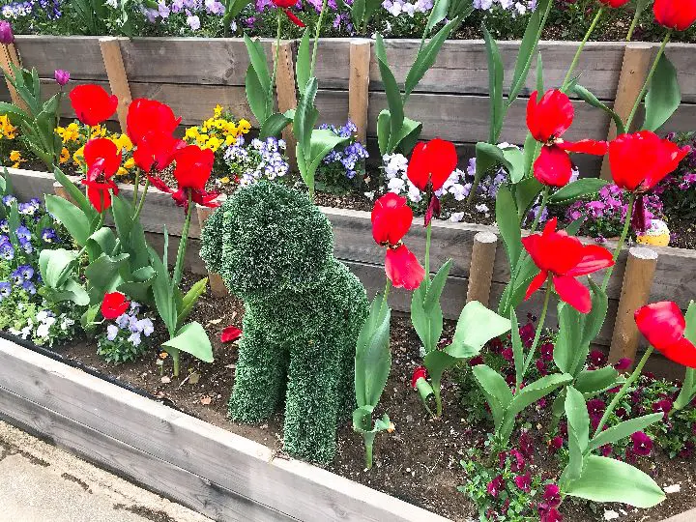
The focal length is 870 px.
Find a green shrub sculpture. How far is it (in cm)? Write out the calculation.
Pixel: (288, 313)
Edges: (261, 182), (319, 460)
Span in the image = sqrt((319 - 261)^2 + (460 - 182)^2) = 284 px
Real span: about 44.7 cm
Depth = focal length * real span / span in the image = 870 * 44.7 / 284 = 136.9 cm
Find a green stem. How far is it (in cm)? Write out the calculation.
Pixel: (537, 333)
Edges: (518, 391), (550, 277)
Span in the image = sqrt((550 - 518)^2 + (391 - 277)^2) = 118 px
Real span: about 18.1 cm
Depth = focal length * real span / span in the image = 870 * 18.1 / 118 = 133.4 cm
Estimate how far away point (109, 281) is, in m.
1.68
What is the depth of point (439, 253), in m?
1.71
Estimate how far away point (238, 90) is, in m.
2.02
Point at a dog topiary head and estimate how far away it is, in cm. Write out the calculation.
Pixel: (268, 242)
Edges: (203, 243), (333, 240)
Span in the image = sqrt((333 - 203)^2 + (243 - 240)^2) = 130 px
Real span: about 18.5 cm
Depth = focal length * real span / span in the image = 870 * 18.5 / 130 = 123.8 cm
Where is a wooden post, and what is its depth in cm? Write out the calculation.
Pixel: (628, 88)
Edges: (602, 178), (642, 43)
Span in the image = sqrt((642 - 602)^2 + (178 - 43)^2) = 141 px
Real span: about 27.7 cm
Depth = focal length * real span / span in the image = 870 * 27.7 / 141 = 170.9 cm
